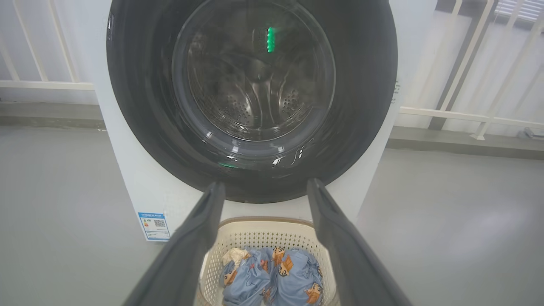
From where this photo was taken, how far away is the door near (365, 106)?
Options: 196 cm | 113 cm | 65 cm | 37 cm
37 cm
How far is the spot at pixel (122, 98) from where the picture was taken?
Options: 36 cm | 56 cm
36 cm
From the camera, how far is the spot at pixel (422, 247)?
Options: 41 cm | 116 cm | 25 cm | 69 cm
69 cm
